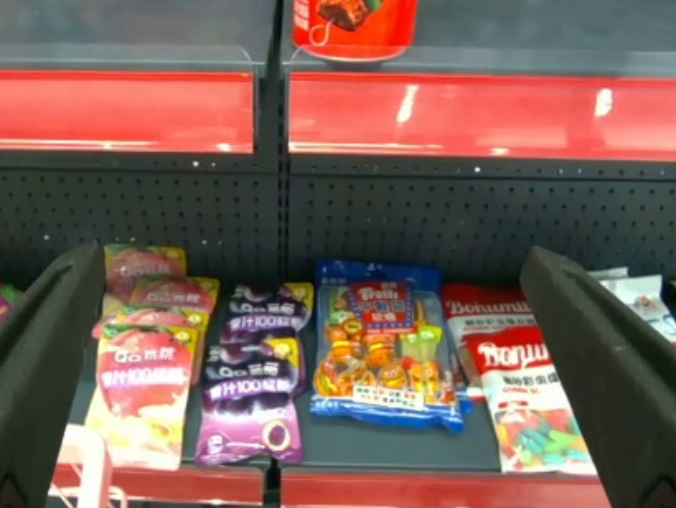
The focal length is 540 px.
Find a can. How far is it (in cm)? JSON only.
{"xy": [352, 15], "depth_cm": 25.6}
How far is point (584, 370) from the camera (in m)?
0.103
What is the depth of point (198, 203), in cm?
66.1
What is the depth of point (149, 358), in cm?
59.7
